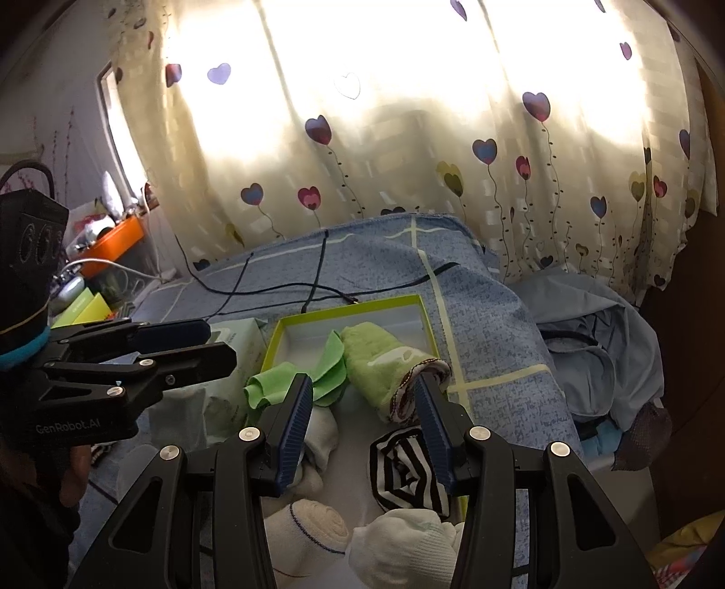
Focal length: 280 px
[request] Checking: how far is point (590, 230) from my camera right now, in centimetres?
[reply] Around 44.1 centimetres.
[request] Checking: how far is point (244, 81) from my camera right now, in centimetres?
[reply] Around 37.1 centimetres.
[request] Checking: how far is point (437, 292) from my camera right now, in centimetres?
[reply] Around 31.2 centimetres.
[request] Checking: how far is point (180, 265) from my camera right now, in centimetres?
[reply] Around 70.8 centimetres.
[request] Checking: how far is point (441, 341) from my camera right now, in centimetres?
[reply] Around 25.9 centimetres.
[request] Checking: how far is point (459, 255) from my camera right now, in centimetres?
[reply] Around 36.4 centimetres.
